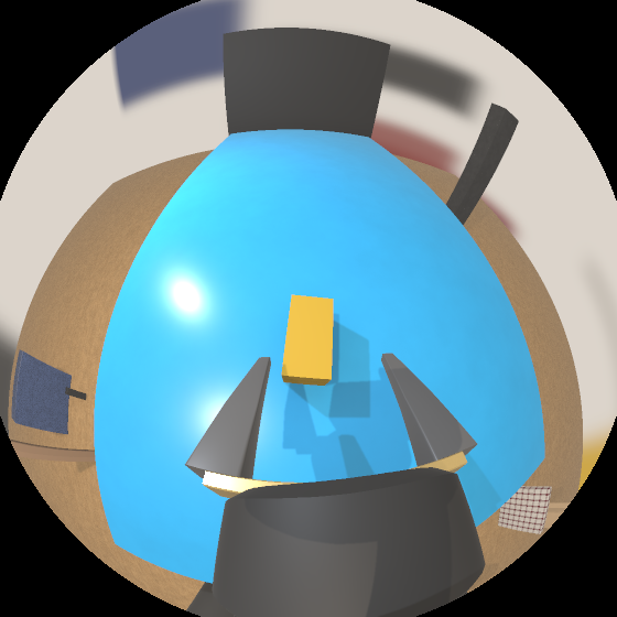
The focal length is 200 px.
Find the distance between the spot at pixel x=121, y=261 and the camera. Measure in centimeters.
138.5cm
What depth does the camera see the spot at pixel x=253, y=333 at? Measure in centimeters.
17.7cm
Tell me the distance from the viewpoint to the spot at pixel x=203, y=263. Measure in centimeters.
21.4cm
how far away is the spot at pixel x=326, y=192 from the block near x=309, y=342
Measure in centimeters.
28.2cm
What's the camera's distance to the block near x=309, y=342? Measure in centimeters.
14.4cm
In this picture, how far from the camera is the spot at pixel x=192, y=309? Measure in centimeters.
18.4cm
The spot at pixel x=366, y=349 nearer to the lens than the spot at pixel x=310, y=288?
yes
I'm wondering how far the spot at pixel x=121, y=261 is from the spot at pixel x=203, y=263. Measure in centimeters.
214.2cm
